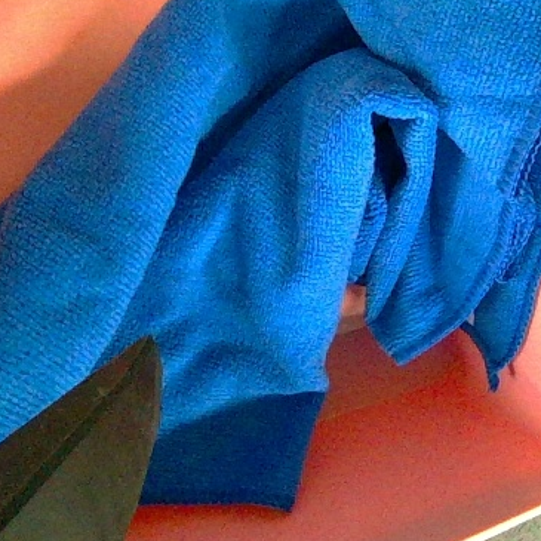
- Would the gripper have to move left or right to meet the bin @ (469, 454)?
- Right for the bin @ (469, 454).
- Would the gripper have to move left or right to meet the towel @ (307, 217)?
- Left for the towel @ (307, 217).
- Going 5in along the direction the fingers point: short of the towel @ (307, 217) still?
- no
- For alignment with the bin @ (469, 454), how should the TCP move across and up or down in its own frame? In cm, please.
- Shift 3.8cm to the right and 12.5cm down.
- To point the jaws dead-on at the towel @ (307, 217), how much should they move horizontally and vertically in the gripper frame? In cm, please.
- Shift 2.2cm to the left and 2.2cm down.
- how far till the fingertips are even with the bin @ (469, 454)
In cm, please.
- Roughly 7.9cm.
